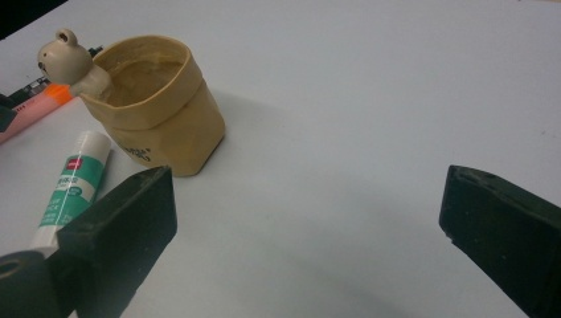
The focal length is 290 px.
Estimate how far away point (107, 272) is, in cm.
6.0
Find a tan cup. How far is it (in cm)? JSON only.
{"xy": [158, 115], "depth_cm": 16.6}
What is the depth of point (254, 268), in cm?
17.0
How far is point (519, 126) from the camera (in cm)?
19.5
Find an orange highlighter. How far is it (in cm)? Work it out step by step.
Location: (54, 96)
Edges: (25, 101), (37, 120)
Size in the image = √((37 − 25)² + (120 − 101)²) = 22 px
Actual size ≈ 2.2 cm
Distance from the camera = focal length × actual size ÷ size in the image = 290 × 2.2 ÷ 22 = 29.0 cm
